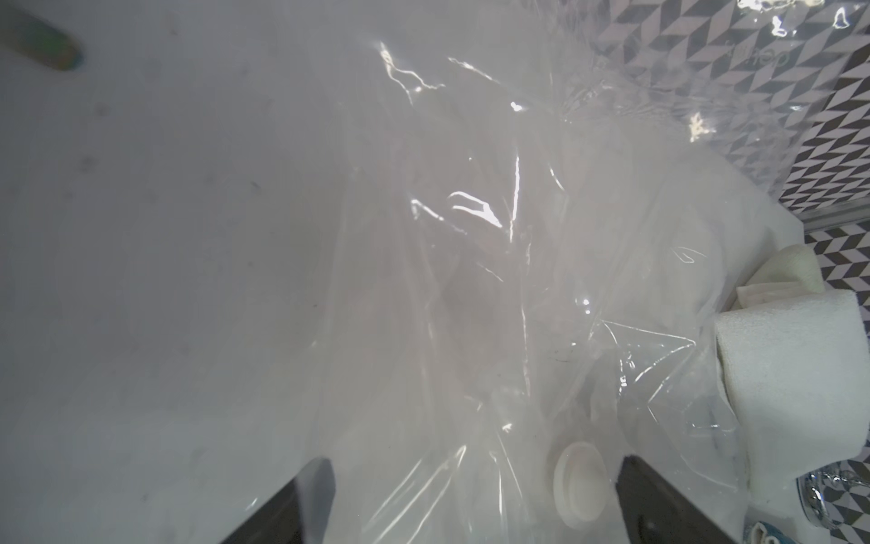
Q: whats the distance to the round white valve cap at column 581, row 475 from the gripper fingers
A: Close to 7.9 in.
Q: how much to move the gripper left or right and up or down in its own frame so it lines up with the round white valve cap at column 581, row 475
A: The gripper should go 4.0 in right and 5.8 in down.
